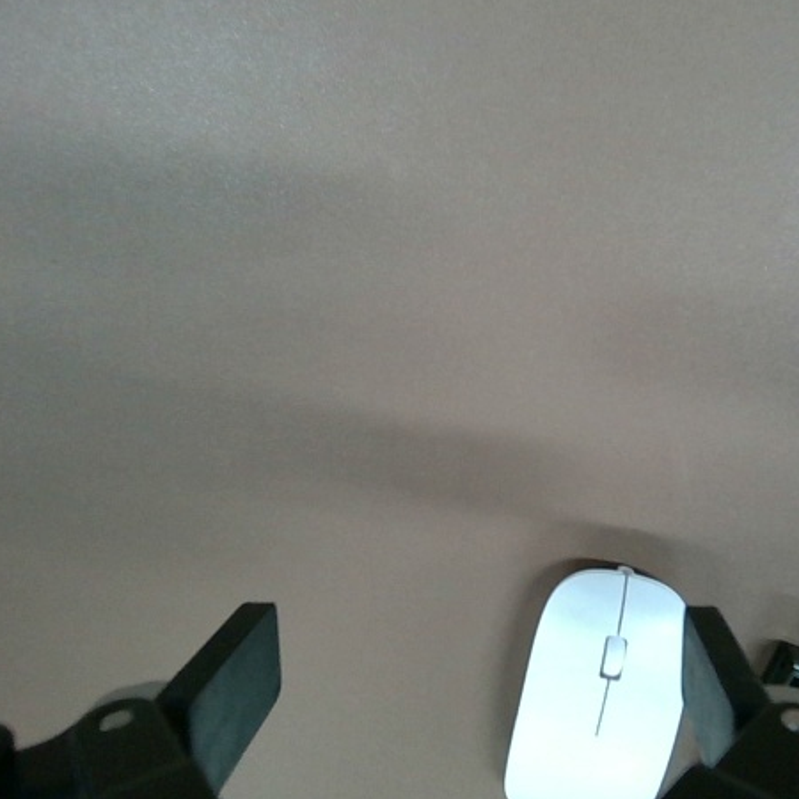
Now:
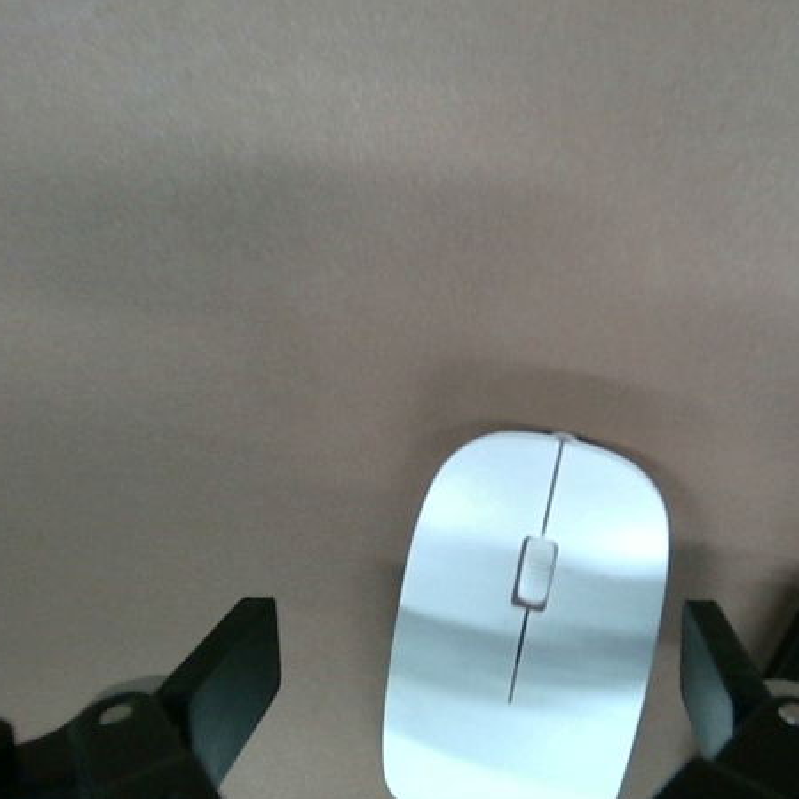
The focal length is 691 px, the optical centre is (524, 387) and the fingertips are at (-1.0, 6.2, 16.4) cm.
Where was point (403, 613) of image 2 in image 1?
[528, 685]
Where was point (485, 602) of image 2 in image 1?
[582, 676]
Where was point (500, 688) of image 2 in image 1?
[590, 726]
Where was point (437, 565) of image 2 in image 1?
[551, 656]
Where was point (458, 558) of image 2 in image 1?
[564, 650]
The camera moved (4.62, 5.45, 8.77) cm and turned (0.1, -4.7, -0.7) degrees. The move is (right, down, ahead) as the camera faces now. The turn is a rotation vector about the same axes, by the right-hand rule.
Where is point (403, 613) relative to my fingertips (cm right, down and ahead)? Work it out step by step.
Match in image 1: (528, 685)
Lens distortion: small
With the camera's turn undone = (528, 685) rotated by (-0.1, 4.7, 0.7) degrees = (581, 688)
Disparity in x = 581 − 403 = 178 px
Pixels from centre = 581 − 524 = 57 px
Depth = (focal length × move right − pixels from centre × move ahead) ÷ disparity = (691 × 4.62 − 57 × 8.77) ÷ 178 = (3192.42 − 499.89) ÷ 178 = 2692.53 ÷ 178 = 15.1 cm
Right of the camera = (x − centre x) × depth ÷ focal length = (403 − 524) × 15.1 ÷ 691 = -2.6 cm
Down from the camera = (y − centre y) × depth ÷ focal length = (613 − 387) × 15.1 ÷ 691 = 4.9 cm
From the fingertips = (right, down, depth) − fingertips = (-2.6, 4.9, 15.1) − (-1.0, 6.2, 16.4) = (-1.6, -1.3, -1.3) cm
If I closed now, would that point be between the fingertips? maybe
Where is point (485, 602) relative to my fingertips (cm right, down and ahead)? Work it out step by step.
Match in image 1: (582, 676)
Lens distortion: small
With the camera's turn undone = (582, 676) rotated by (-0.1, 4.7, 0.7) degrees = (636, 681)
Disparity in x = 636 − 485 = 151 px
Pixels from centre = 636 − 524 = 112 px
Depth = (focal length × move right − pixels from centre × move ahead) ÷ disparity = (691 × 4.62 − 112 × 8.77) ÷ 151 = (3192.42 − 982.24) ÷ 151 = 2210.18 ÷ 151 = 14.6 cm
Right of the camera = (x − centre x) × depth ÷ focal length = (485 − 524) × 14.6 ÷ 691 = -0.8 cm
Down from the camera = (y − centre y) × depth ÷ focal length = (602 − 387) × 14.6 ÷ 691 = 4.5 cm
From the fingertips = (right, down, depth) − fingertips = (-0.8, 4.5, 14.6) − (-1.0, 6.2, 16.4) = (0.2, -1.7, -1.8) cm
If I closed now, would that point be between the fingertips? no
